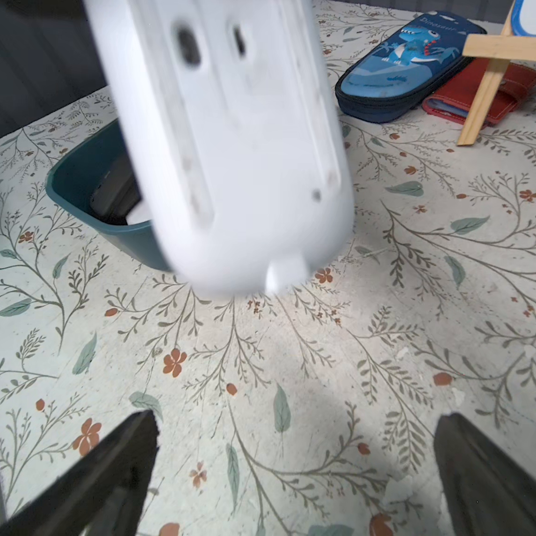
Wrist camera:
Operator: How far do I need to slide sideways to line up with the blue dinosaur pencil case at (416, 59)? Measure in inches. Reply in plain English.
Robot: To line the gripper up with the blue dinosaur pencil case at (416, 59), it needs to move 5.2 inches to the right.
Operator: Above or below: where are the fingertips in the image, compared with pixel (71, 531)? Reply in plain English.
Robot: In the image, the fingertips are above pixel (71, 531).
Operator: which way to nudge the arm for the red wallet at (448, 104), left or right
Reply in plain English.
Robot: Relative to my fingers, the red wallet at (448, 104) is on my right.
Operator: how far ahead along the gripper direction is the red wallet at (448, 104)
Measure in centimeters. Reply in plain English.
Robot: The red wallet at (448, 104) lies ahead of the gripper tips, along the gripper axis, by 30.5 centimeters.
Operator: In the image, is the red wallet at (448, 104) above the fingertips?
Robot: Yes.
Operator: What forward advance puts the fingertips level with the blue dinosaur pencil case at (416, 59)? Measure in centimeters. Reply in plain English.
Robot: Looking down the gripper's axis, the fingertips are behind the blue dinosaur pencil case at (416, 59) by 34.9 centimeters.
